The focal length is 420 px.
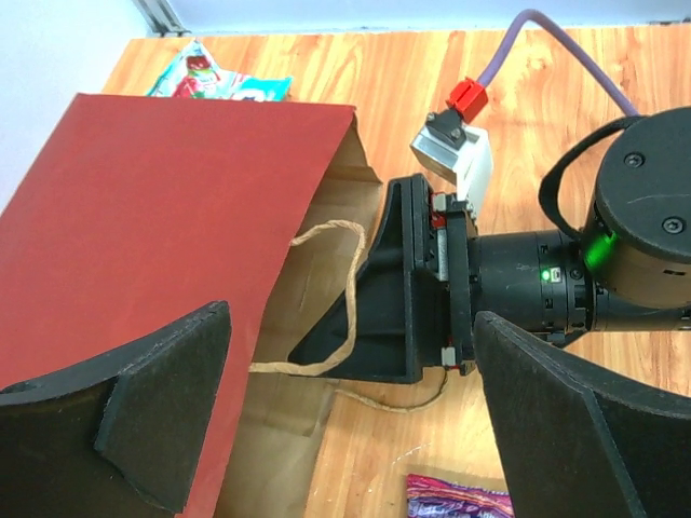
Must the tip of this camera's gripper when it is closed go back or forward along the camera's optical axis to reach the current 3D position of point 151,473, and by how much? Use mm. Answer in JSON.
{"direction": "back", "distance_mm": 56}

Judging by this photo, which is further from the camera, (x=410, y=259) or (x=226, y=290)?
(x=226, y=290)

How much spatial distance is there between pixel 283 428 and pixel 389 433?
0.272ft

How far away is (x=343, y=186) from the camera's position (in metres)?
0.418

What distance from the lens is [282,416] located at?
1.100ft

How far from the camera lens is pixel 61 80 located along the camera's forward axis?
19.83 inches

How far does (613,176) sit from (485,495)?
0.227 m

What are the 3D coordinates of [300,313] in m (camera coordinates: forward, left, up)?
(0.370, 0.045, -0.044)

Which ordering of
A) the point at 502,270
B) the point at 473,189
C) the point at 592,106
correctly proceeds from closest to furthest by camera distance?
the point at 502,270
the point at 473,189
the point at 592,106

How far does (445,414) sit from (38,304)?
288mm

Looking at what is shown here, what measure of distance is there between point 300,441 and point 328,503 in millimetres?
48

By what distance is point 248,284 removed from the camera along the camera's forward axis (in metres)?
0.229

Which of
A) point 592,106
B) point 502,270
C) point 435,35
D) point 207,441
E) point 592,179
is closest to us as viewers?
point 207,441

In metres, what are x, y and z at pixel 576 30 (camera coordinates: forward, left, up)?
(0.440, -0.237, 0.246)

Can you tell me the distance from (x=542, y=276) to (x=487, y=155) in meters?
0.089

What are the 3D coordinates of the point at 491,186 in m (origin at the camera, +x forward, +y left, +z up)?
(0.386, -0.128, 0.070)

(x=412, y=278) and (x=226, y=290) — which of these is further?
(x=226, y=290)

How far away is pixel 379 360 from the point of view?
211 millimetres

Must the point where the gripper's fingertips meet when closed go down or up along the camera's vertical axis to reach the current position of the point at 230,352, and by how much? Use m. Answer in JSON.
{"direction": "down", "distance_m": 0.026}

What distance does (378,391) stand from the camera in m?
0.333

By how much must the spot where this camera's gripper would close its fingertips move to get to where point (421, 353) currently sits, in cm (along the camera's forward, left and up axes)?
(5.0, -3.4, -2.4)

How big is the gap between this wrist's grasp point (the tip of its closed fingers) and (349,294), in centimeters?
7.2

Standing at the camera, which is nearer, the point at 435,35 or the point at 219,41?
the point at 435,35

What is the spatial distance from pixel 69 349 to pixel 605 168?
28.5cm

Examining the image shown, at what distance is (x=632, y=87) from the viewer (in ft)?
1.308

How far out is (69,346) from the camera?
245 millimetres

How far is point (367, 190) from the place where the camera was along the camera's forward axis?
0.410 metres
